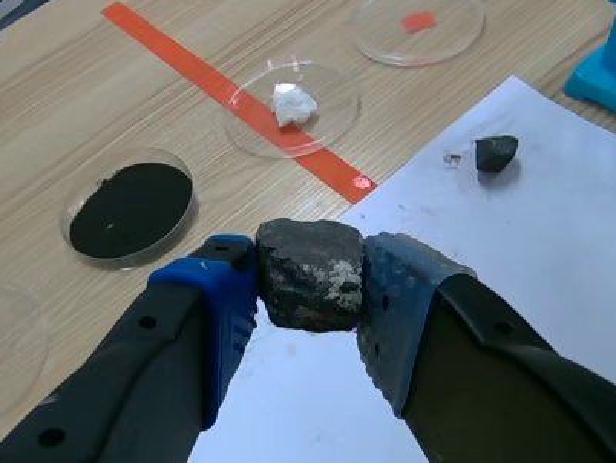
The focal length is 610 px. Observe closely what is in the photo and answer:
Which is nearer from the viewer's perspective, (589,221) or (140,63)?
(589,221)

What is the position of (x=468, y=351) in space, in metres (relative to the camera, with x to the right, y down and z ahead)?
(0.027, 0.020, 0.104)

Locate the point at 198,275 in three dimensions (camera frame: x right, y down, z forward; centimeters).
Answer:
(-2.1, 0.8, 11.4)

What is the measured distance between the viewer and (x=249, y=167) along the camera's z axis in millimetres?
378

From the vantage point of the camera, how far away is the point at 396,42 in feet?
1.41

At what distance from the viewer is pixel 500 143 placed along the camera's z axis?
0.34 m

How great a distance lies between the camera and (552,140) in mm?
357

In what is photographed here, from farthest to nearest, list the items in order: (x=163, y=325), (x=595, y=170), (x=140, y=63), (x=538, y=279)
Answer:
(x=140, y=63) > (x=595, y=170) > (x=538, y=279) > (x=163, y=325)

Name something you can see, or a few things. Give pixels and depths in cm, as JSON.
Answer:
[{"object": "mineral", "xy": [311, 269], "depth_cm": 13.8}]

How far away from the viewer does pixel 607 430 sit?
0.08 metres

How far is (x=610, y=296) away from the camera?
11.65 inches

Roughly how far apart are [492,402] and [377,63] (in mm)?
351

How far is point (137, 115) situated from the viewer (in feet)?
1.39

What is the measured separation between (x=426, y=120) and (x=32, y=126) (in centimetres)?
28.0

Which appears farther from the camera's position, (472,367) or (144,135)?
(144,135)

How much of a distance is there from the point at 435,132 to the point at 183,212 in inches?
6.26

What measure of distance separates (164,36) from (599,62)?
0.30 m

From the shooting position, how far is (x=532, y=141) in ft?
1.18
